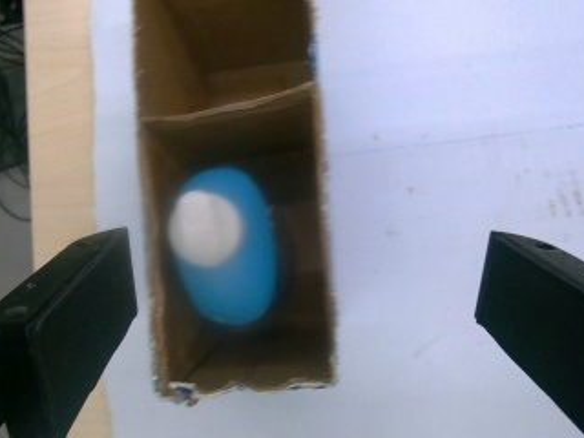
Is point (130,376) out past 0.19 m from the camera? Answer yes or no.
Yes

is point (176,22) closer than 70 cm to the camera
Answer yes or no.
Yes

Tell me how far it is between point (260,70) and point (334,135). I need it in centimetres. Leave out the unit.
9.5

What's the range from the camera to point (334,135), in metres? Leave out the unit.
0.362

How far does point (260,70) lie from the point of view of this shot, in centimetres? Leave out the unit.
37.2

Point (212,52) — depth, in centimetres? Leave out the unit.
33.9

